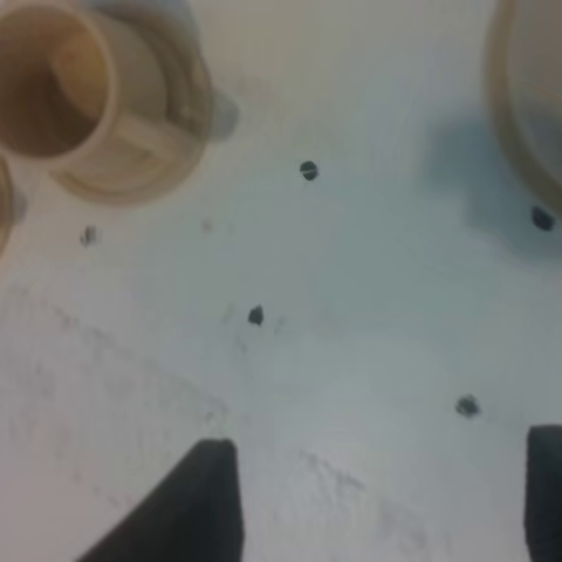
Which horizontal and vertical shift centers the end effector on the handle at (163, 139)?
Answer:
left 60 mm; up 26 mm
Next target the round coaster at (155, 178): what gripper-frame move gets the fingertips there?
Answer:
left 68 mm; up 10 mm; forward 153 mm
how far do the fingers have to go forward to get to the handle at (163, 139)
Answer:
140 mm
